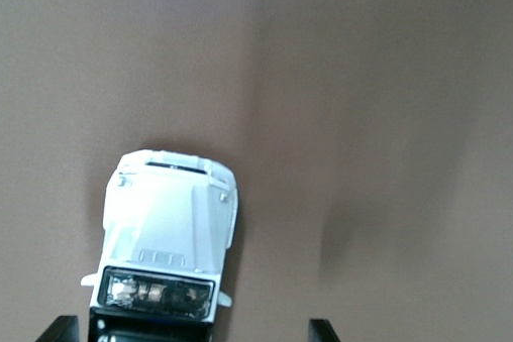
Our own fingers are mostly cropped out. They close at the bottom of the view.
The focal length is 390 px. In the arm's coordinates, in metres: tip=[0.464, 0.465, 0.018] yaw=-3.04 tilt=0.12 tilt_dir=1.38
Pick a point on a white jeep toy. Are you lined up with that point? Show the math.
White jeep toy: pixel (162, 274)
Spot straight below the gripper: (196, 326)
Gap right in the image ≈ -0.011 m
Gap up in the image ≈ 0.029 m
Image right, in the arm's axes = (cos(yaw), sin(yaw)) = (cos(-3.04), sin(-3.04)) = (-0.995, -0.101)
Image up, in the arm's axes = (-sin(yaw), cos(yaw)) = (0.101, -0.995)
Move = gap right × image right + gap up × image up = -0.011 × (-0.995, -0.101) + 0.029 × (0.101, -0.995) = (0.014, -0.028) m
Target = tip + move = (0.464, 0.465) + (0.014, -0.028) = (0.478, 0.437) m
Length of the move = √(0.014² + (-0.028)²) = 0.031 m
Lined up (within 0.02 m)? 0.031 ≥ 0.02, so no
